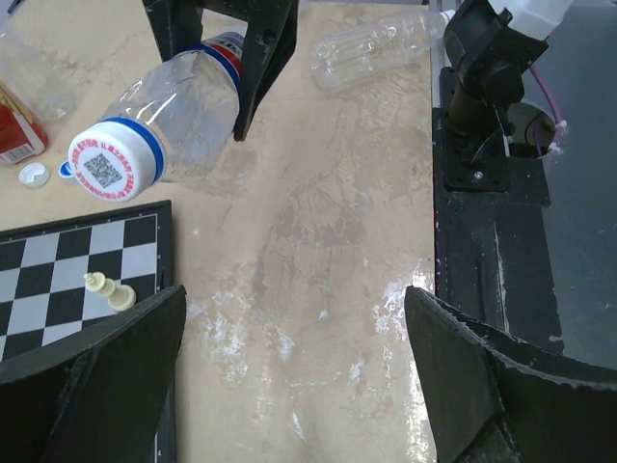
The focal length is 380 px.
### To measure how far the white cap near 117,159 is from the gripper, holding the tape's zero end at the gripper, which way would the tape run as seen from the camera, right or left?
left

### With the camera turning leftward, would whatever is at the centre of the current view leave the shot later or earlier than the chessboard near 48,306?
earlier

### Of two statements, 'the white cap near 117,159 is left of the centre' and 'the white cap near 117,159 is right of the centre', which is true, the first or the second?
the first

